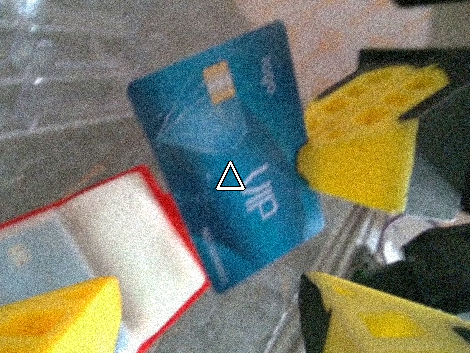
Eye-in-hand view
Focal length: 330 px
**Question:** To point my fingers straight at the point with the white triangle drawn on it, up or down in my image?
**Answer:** up

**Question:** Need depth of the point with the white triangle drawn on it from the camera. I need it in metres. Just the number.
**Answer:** 0.110

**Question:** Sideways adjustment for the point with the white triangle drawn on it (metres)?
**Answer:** 0.007 to the right

